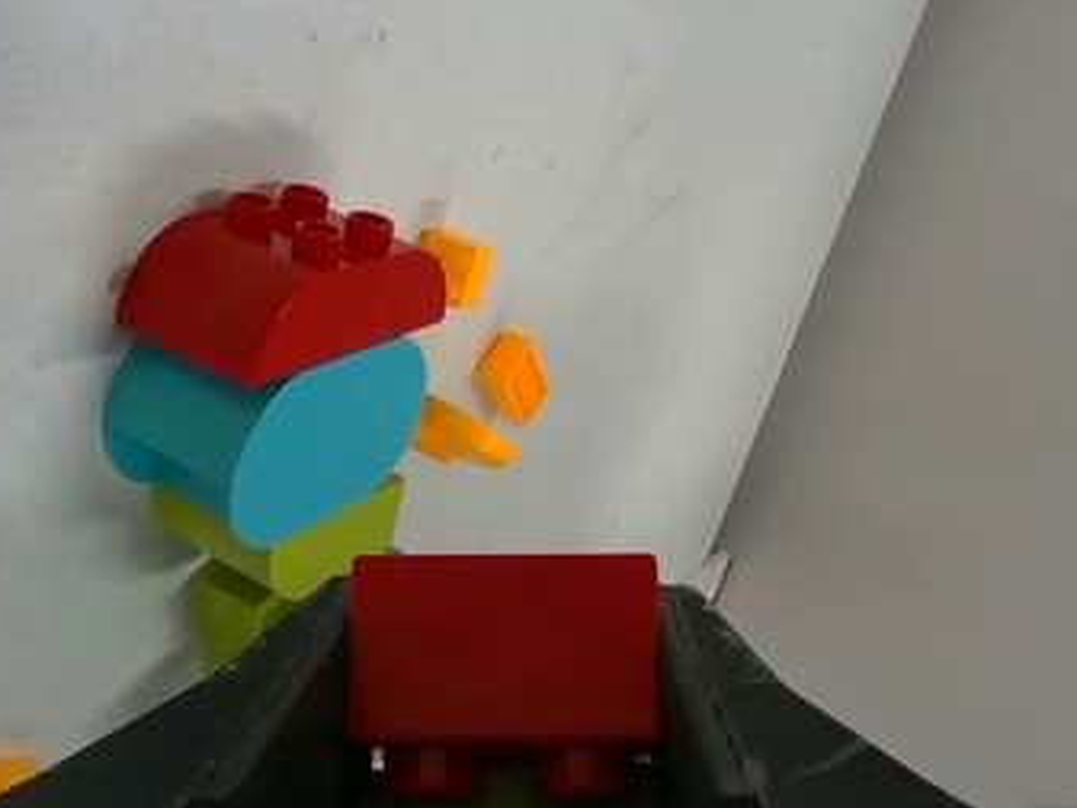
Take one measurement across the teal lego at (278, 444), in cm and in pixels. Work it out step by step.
Physical size ≈ 6.3 cm
Endpoints: (107, 446), (408, 443)
Size in pixels = sqrt((408 - 107)^2 + (446 - 443)^2) = 301 px
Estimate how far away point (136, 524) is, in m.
0.255
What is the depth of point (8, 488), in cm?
21.8
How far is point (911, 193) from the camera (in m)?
0.747
